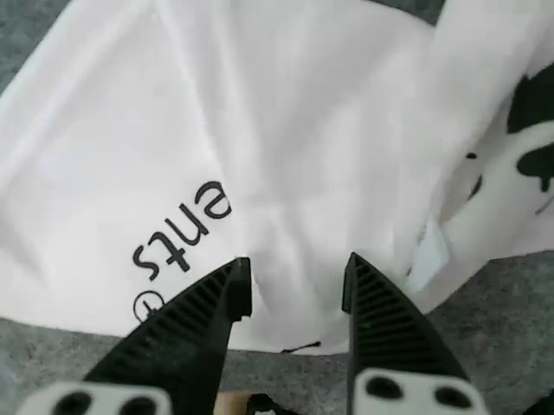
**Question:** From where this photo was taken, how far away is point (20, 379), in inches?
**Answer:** roughly 8.0 in

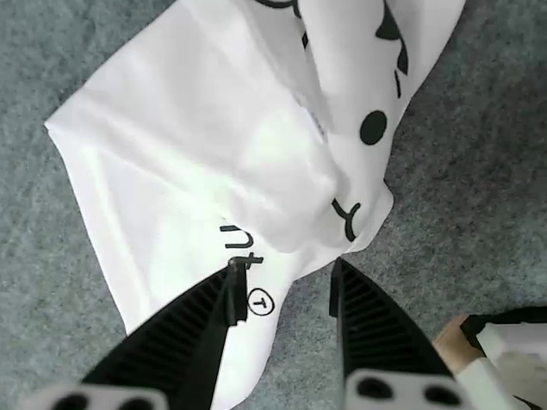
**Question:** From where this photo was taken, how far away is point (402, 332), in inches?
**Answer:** roughly 3.6 in

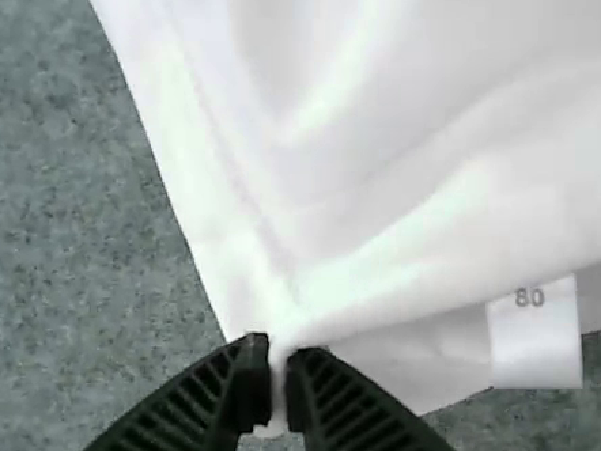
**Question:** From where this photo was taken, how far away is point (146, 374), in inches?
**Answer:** roughly 6.4 in

